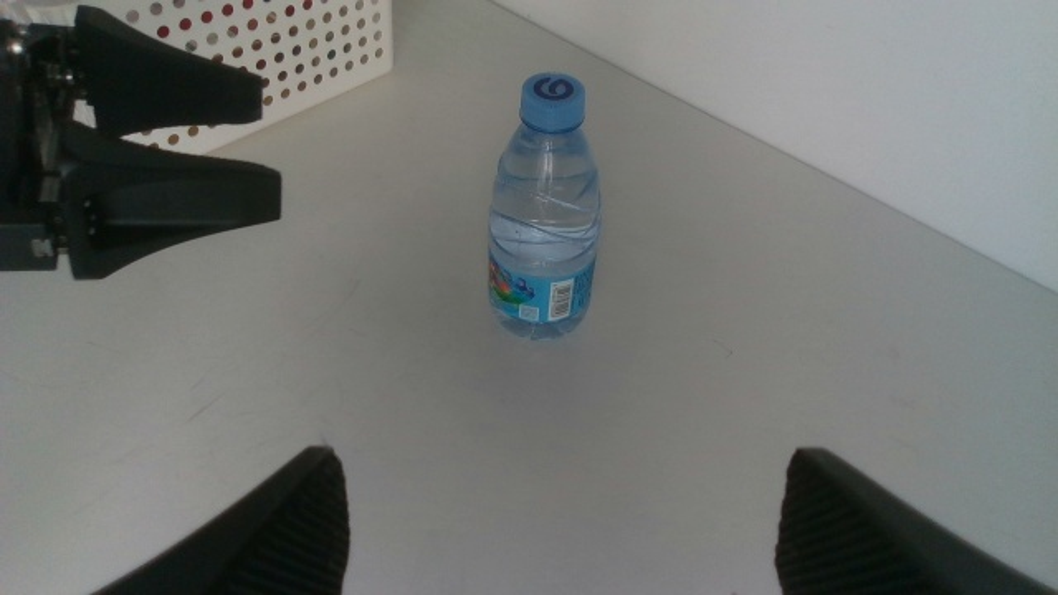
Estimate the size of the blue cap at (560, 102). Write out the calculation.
Real size ≈ 3.1 cm
Endpoints: (521, 102), (584, 102)
Apparent size = 584 − 521 = 63 px
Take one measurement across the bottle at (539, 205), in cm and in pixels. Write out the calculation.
Real size ≈ 6.0 cm
Endpoints: (491, 205), (600, 205)
Apparent size = 600 − 491 = 109 px
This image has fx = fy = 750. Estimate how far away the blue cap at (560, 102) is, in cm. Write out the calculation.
Depth = focal length × real size / apparent size = 750 × 3.1 / 63 = 36.9 cm
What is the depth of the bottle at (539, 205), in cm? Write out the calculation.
Depth = focal length × real size / apparent size = 750 × 6.0 / 109 = 41.3 cm
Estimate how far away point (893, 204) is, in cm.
58.2
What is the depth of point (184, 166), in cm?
27.2
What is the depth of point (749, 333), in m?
0.495
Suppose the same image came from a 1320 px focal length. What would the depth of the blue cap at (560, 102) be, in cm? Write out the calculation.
Depth = focal length × real size / apparent size = 1320 × 3.1 / 63 = 65.0 cm
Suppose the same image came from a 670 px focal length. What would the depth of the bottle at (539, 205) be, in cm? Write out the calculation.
Depth = focal length × real size / apparent size = 670 × 6.0 / 109 = 36.9 cm
